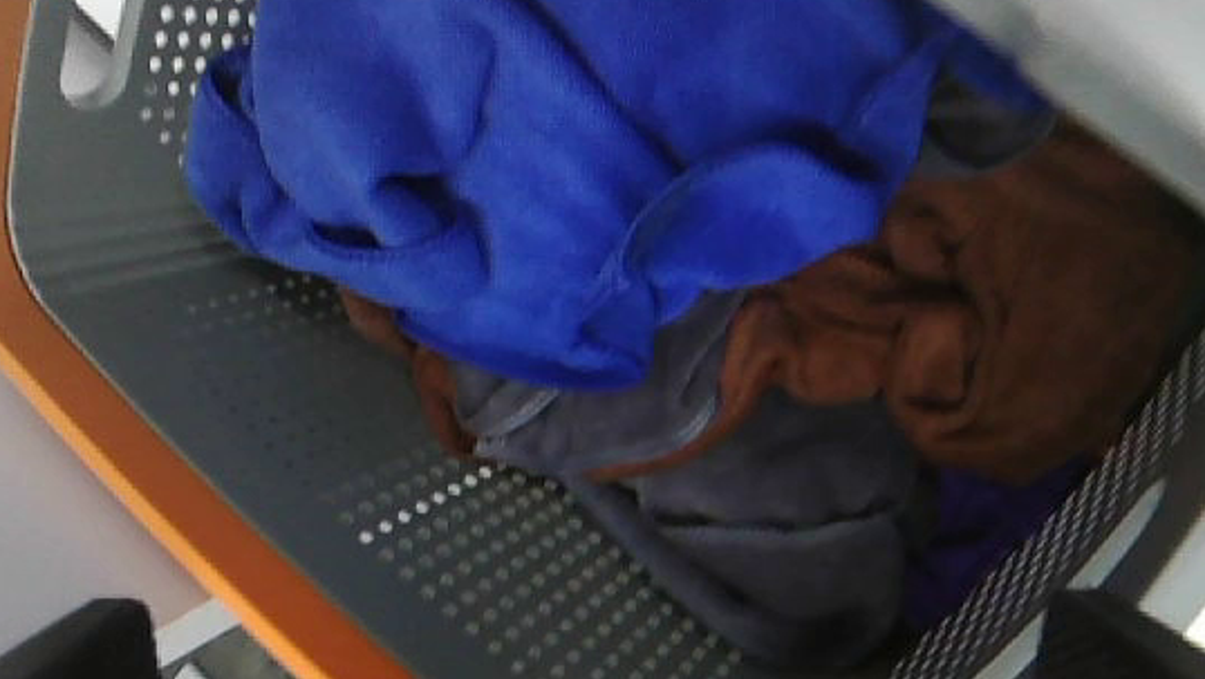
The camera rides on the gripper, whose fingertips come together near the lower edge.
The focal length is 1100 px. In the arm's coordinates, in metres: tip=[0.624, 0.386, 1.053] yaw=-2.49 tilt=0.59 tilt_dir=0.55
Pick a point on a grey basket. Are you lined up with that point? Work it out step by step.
Grey basket: pixel (222, 366)
Where the gripper would land: (1095, 252)
Offset right in the image ≈ -0.282 m
Offset up in the image ≈ -0.059 m
Image right, in the arm's axes = (cos(yaw), sin(yaw)) = (cos(-2.49), sin(-2.49)) = (-0.795, -0.606)
Image up, in the arm's axes = (-sin(yaw), cos(yaw)) = (0.606, -0.795)
Move = offset right * image right + offset up * image up = -0.282 * (-0.795, -0.606) + (-0.059) * (0.606, -0.795) = (0.188, 0.218) m
Goal = tip + move = (0.624, 0.386) + (0.188, 0.218) = (0.812, 0.604) m
Length of the move = sqrt(0.188^2 + 0.218^2) = 0.288 m
Lined up (within 0.02 m)? 0.288 >= 0.02, so no
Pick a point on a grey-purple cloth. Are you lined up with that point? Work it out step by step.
Grey-purple cloth: pixel (780, 512)
Where the gripper would land: (1095, 252)
Offset right in the image ≈ -0.087 m
Offset up in the image ≈ -0.101 m
Image right, in the arm's axes = (cos(yaw), sin(yaw)) = (cos(-2.49), sin(-2.49)) = (-0.795, -0.606)
Image up, in the arm's axes = (-sin(yaw), cos(yaw)) = (0.606, -0.795)
Move = offset right * image right + offset up * image up = -0.087 * (-0.795, -0.606) + (-0.101) * (0.606, -0.795) = (0.008, 0.133) m
Goal = tip + move = (0.624, 0.386) + (0.008, 0.133) = (0.632, 0.519) m
Length of the move = sqrt(0.008^2 + 0.133^2) = 0.133 m
Lined up (within 0.02 m)? 0.133 >= 0.02, so no
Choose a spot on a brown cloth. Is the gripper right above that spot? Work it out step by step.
Brown cloth: pixel (982, 323)
Where the gripper would land: (1095, 252)
Offset right in the image ≈ -0.031 m
Offset up in the image ≈ -0.028 m
Image right, in the arm's axes = (cos(yaw), sin(yaw)) = (cos(-2.49), sin(-2.49)) = (-0.795, -0.606)
Image up, in the arm's axes = (-sin(yaw), cos(yaw)) = (0.606, -0.795)
Move = offset right * image right + offset up * image up = -0.031 * (-0.795, -0.606) + (-0.028) * (0.606, -0.795) = (0.008, 0.041) m
Goal = tip + move = (0.624, 0.386) + (0.008, 0.041) = (0.632, 0.427) m
Length of the move = sqrt(0.008^2 + 0.041^2) = 0.042 m
Lined up (within 0.02 m)? 0.042 >= 0.02, so no
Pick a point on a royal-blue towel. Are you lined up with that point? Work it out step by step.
Royal-blue towel: pixel (558, 108)
Where the gripper would land: (1095, 252)
Offset right in the image ≈ -0.166 m
Offset up in the image ≈ 0.041 m
Image right, in the arm's axes = (cos(yaw), sin(yaw)) = (cos(-2.49), sin(-2.49)) = (-0.795, -0.606)
Image up, in the arm's axes = (-sin(yaw), cos(yaw)) = (0.606, -0.795)
Move = offset right * image right + offset up * image up = -0.166 * (-0.795, -0.606) + 0.041 * (0.606, -0.795) = (0.157, 0.068) m
Goal = tip + move = (0.624, 0.386) + (0.157, 0.068) = (0.781, 0.454) m
Length of the move = sqrt(0.157^2 + 0.068^2) = 0.171 m
Lined up (within 0.02 m)? 0.171 >= 0.02, so no
